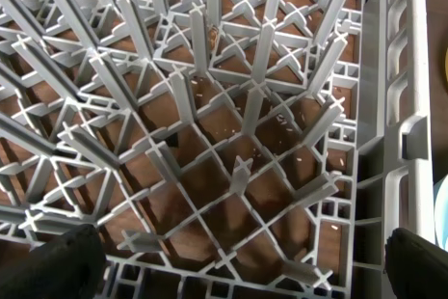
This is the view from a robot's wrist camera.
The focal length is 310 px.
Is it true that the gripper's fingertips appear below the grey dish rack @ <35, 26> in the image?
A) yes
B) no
A) yes
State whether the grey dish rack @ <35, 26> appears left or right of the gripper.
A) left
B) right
A) left
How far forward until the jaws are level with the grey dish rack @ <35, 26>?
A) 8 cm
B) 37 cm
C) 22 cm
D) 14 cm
C) 22 cm
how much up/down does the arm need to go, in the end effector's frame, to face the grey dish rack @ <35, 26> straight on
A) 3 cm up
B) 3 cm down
A) 3 cm up
